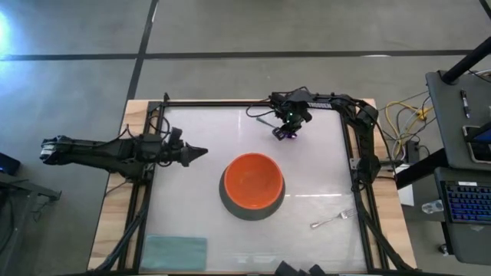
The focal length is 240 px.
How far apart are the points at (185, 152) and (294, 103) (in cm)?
41.6
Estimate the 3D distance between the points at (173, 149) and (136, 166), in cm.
23.2
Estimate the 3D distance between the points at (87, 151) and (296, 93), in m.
0.71
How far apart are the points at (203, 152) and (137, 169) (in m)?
0.28
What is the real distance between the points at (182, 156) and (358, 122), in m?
0.54
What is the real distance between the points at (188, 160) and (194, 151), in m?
0.09
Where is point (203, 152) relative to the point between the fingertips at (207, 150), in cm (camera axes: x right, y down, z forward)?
-1.1, 0.5, -1.3
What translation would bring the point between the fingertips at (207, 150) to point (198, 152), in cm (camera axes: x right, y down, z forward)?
-2.7, 0.6, -2.5
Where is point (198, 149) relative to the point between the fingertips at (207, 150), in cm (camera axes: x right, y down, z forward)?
-2.7, -0.7, -2.7
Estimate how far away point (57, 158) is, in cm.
74.5
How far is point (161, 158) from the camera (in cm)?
76.6
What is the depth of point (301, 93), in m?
0.88
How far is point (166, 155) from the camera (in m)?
0.77
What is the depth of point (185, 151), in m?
0.72
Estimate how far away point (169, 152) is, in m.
0.77
